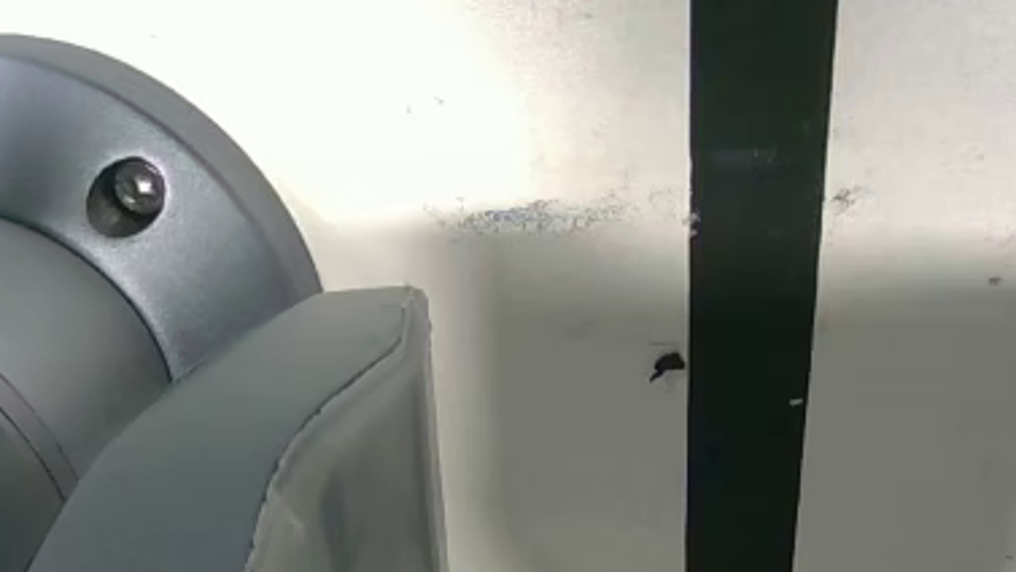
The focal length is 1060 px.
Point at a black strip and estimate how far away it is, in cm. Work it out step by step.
Position in the image: (755, 206)
Endpoints: (689, 206), (821, 216)
Span in the image = √((821 - 689)² + (216 - 206)²) = 132 px
True span ≈ 2.0 cm
Depth = focal length · true span / span in the image = 1060 · 2.0 / 132 = 16.1 cm
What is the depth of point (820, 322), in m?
0.173
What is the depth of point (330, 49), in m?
0.167
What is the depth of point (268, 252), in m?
0.178
